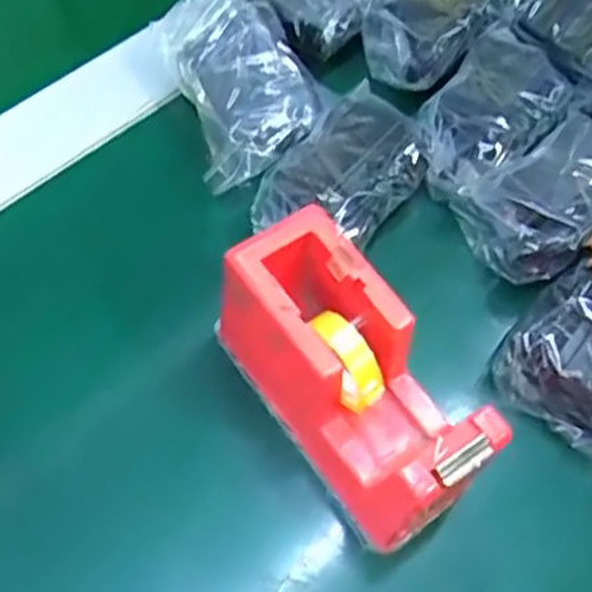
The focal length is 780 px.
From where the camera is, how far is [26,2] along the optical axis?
0.913 meters

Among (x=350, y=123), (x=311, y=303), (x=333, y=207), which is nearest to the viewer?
(x=311, y=303)

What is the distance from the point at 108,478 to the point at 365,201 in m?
0.200

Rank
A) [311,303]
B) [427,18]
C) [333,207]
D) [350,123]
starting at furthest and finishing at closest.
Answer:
[427,18] → [350,123] → [333,207] → [311,303]

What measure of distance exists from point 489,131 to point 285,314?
174mm

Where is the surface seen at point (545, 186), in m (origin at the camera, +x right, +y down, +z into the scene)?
(0.125, -0.055, 0.397)

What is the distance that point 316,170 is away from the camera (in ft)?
1.273

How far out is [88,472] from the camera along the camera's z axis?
41.5 centimetres

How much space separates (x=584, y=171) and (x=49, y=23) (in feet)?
2.316

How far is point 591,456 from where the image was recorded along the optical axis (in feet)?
1.171

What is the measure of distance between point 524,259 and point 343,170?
0.324ft

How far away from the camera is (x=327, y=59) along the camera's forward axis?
45.7 centimetres

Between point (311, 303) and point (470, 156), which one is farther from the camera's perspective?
point (470, 156)

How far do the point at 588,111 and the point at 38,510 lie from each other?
0.371m

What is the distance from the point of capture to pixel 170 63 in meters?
0.441

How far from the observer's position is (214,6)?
44.5 cm

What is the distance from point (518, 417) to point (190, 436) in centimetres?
16.5

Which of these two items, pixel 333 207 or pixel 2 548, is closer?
pixel 333 207

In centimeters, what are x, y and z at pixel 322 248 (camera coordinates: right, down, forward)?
(1.1, -1.9, 32.1)

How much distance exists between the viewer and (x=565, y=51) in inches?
17.76

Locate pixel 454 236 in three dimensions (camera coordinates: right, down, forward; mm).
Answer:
(87, -33, 432)

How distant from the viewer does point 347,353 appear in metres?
0.299

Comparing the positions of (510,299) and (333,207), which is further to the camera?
(510,299)
